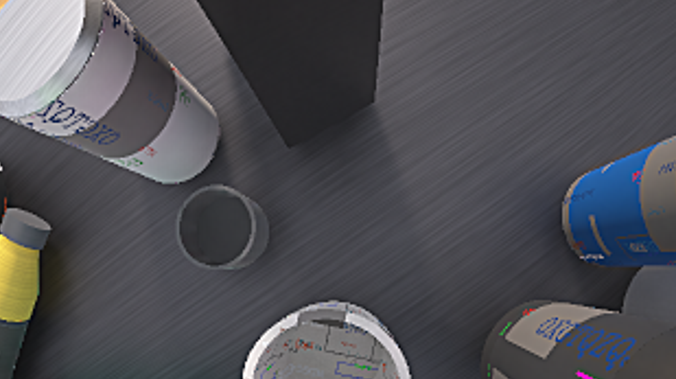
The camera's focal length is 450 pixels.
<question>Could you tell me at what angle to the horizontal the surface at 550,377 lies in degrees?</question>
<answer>90 deg</answer>
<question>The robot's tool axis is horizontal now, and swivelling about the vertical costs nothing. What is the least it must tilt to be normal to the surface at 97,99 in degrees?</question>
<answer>0 deg</answer>
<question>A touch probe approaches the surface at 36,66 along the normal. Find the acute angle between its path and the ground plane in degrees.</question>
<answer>90 deg</answer>
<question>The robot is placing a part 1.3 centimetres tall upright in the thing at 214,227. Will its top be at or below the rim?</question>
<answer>yes</answer>
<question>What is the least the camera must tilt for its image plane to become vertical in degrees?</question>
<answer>80 deg</answer>
